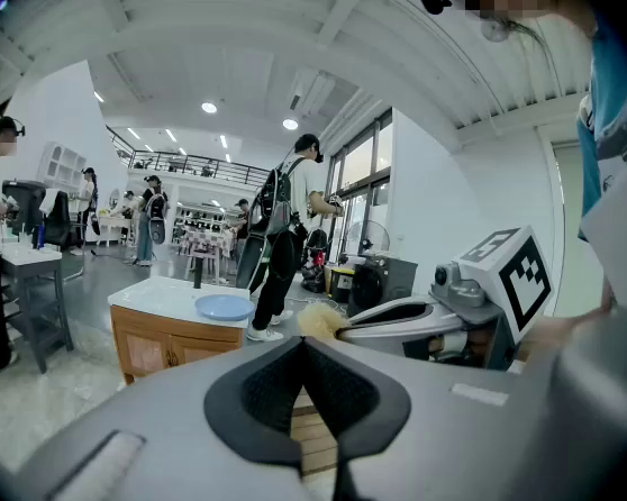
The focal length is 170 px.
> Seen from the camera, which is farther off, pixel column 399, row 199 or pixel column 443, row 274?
It's pixel column 399, row 199.
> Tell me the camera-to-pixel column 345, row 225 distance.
Roughly 4.52 m from the viewpoint.
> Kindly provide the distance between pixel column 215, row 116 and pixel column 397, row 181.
Just about 5.74 m.
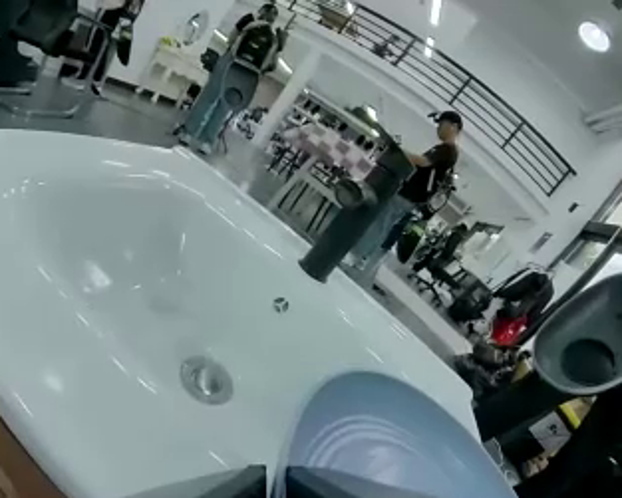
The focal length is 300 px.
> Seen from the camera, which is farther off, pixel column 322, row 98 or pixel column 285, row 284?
It's pixel column 322, row 98.
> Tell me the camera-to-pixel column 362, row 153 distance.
Roughly 1.80 m from the viewpoint.
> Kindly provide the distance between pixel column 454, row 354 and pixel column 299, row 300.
Just about 2.95 m.
